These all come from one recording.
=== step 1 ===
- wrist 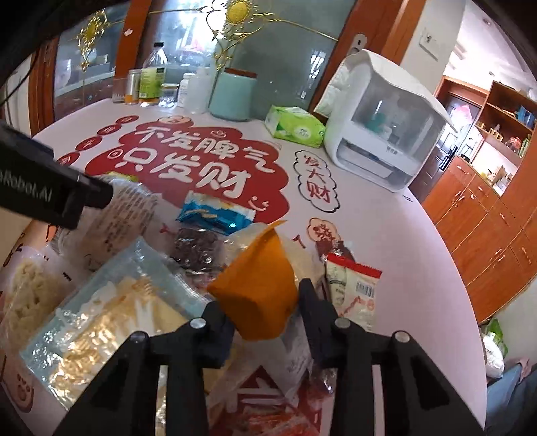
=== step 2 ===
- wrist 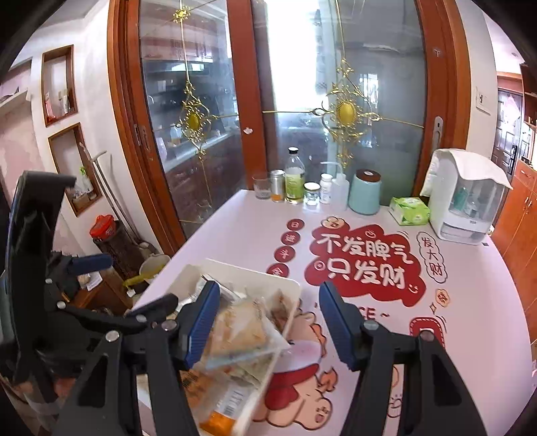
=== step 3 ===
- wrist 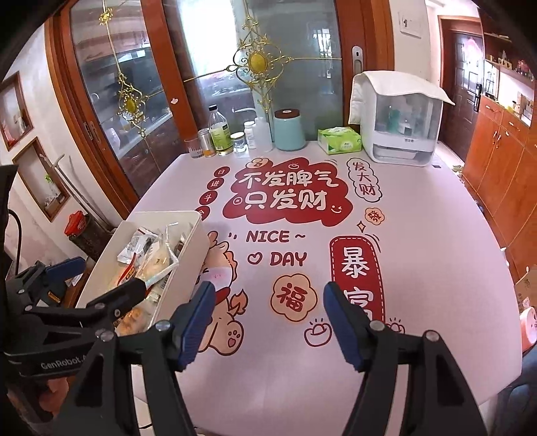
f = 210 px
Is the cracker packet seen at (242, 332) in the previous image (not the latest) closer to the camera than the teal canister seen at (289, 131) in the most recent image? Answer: yes
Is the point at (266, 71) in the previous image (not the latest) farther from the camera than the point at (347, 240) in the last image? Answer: yes
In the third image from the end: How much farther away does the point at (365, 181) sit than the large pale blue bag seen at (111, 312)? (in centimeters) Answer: 35.8 centimeters
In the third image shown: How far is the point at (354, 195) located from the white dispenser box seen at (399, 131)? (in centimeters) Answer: 27.0 centimeters
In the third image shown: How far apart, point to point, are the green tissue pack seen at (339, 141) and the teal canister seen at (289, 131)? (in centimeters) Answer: 16.6 centimeters
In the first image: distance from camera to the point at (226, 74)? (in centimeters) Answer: 37.4 centimeters
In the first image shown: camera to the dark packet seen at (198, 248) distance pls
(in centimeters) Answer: 16.6 centimeters
